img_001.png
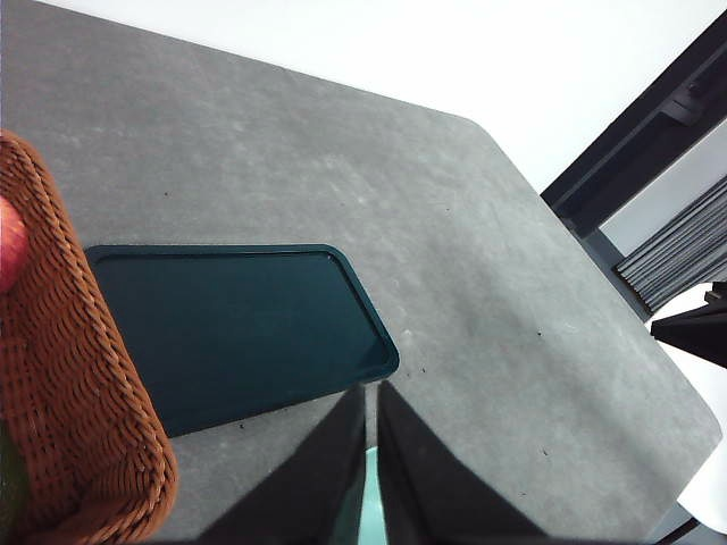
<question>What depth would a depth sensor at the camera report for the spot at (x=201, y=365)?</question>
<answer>39.0 centimetres</answer>
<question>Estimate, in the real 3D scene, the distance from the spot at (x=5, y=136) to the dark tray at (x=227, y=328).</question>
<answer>20.3 centimetres</answer>
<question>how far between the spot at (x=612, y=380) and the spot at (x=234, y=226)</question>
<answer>57.3 centimetres</answer>
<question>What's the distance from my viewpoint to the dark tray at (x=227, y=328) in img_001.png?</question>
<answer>42.4 centimetres</answer>
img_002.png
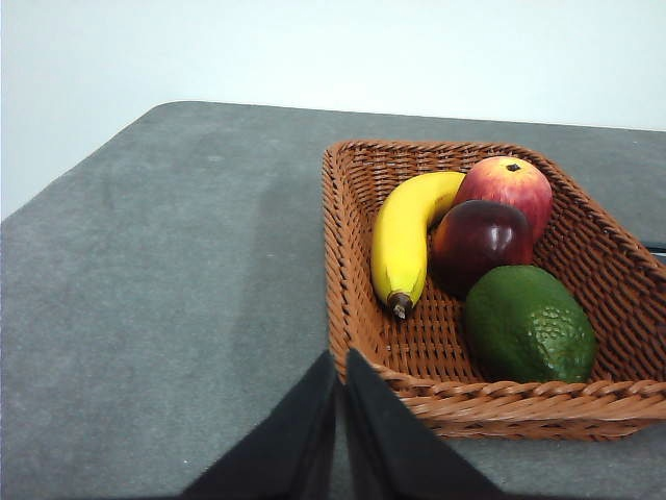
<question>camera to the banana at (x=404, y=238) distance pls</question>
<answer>31.3 centimetres</answer>
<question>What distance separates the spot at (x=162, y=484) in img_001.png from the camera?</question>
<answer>26.6 centimetres</answer>
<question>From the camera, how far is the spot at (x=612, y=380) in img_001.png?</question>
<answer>74.6 centimetres</answer>
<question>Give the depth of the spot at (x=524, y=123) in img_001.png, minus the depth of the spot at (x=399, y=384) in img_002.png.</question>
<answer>106.1 centimetres</answer>
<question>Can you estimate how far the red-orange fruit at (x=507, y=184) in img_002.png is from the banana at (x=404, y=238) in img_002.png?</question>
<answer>8.6 centimetres</answer>
